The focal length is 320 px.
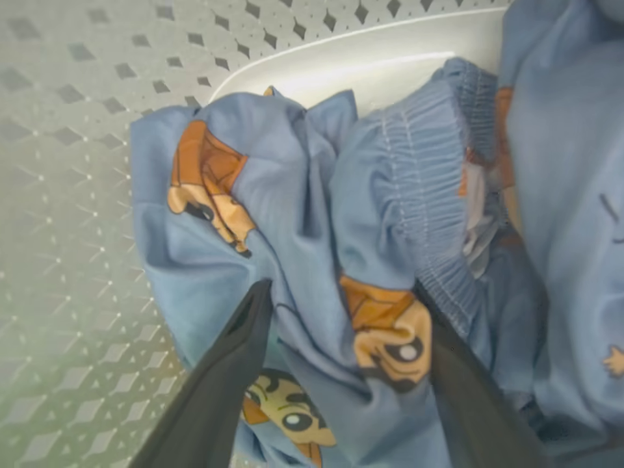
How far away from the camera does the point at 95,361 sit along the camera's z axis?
0.139 meters

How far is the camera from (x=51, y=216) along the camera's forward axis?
126mm

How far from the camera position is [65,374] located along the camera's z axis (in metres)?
0.137

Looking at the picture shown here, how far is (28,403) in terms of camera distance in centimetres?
12.9

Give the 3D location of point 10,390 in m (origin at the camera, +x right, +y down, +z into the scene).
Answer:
(-0.123, 0.064, 0.128)

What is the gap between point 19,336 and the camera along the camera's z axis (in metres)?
0.133

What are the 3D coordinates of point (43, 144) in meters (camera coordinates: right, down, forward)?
(-0.097, -0.032, 0.119)

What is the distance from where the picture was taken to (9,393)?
0.128 m

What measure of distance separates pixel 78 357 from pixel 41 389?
0.71 inches

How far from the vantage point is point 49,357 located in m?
0.137

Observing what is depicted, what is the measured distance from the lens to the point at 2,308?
130 millimetres
